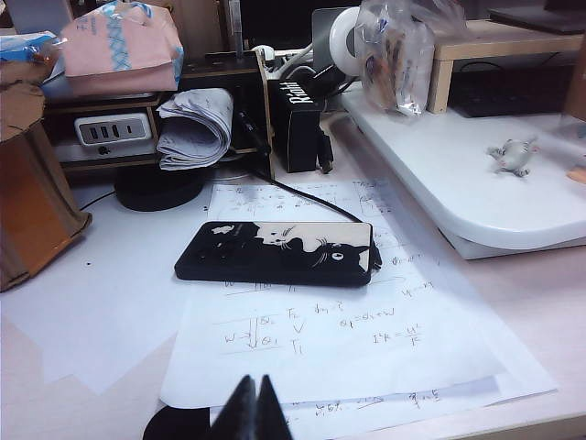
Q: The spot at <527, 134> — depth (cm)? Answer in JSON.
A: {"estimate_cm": 46.1}
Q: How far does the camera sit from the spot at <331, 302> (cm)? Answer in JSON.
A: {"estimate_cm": 32.7}
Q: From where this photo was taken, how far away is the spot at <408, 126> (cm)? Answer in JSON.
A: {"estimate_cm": 49.7}
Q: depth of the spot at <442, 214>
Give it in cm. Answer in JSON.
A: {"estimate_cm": 34.7}
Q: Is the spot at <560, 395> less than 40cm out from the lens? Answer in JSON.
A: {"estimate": true}
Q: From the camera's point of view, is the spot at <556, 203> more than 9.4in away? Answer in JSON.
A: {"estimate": true}
